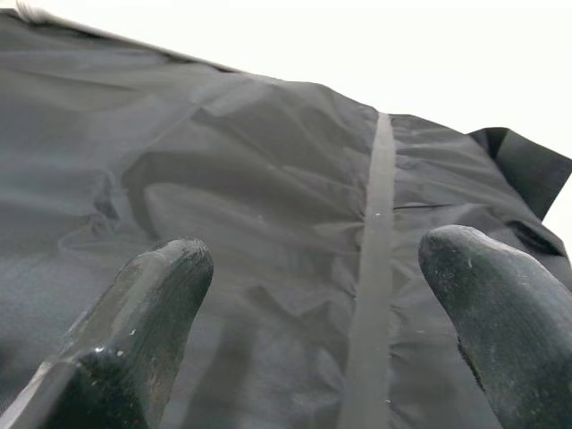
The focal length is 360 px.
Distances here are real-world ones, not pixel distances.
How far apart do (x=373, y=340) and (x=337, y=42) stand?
0.450 metres

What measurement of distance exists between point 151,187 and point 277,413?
0.432ft

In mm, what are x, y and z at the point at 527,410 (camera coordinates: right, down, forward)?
(44, 36, 63)

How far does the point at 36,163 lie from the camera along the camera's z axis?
0.192 metres

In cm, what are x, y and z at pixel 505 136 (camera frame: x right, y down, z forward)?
(28.3, -9.1, 45.2)

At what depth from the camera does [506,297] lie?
68 mm

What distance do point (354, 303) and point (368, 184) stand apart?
13.1cm

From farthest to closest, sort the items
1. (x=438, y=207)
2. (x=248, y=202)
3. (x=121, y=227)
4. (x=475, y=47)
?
(x=475, y=47), (x=438, y=207), (x=248, y=202), (x=121, y=227)

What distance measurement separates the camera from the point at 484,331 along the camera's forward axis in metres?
0.075

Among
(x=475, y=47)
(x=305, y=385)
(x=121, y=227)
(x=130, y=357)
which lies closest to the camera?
(x=130, y=357)

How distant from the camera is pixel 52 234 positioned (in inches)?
6.12

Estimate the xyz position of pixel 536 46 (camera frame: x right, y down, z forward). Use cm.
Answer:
(31.7, -20.1, 44.5)

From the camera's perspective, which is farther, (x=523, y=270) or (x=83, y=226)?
(x=83, y=226)

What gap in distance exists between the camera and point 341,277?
186 mm

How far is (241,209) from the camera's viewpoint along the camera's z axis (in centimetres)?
20.6

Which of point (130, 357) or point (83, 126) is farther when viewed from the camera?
point (83, 126)

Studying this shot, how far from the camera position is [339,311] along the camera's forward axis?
0.548 ft

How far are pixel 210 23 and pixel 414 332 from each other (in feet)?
1.687

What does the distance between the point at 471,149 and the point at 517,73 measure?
0.138 m

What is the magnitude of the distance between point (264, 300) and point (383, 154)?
238 millimetres

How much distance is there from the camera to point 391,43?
0.484 meters

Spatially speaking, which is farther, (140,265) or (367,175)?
(367,175)

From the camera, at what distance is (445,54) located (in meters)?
0.473
